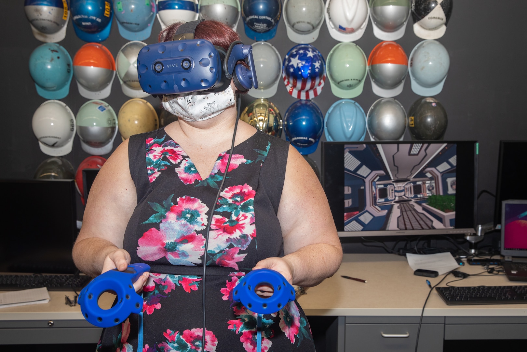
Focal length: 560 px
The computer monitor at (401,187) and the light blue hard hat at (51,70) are 1.50 m apart.
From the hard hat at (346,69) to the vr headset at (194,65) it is 1.10 m.
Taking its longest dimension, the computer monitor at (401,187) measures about 0.60 m.
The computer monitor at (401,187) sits 2.20 m from the camera.
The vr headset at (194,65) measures 0.17 m across.
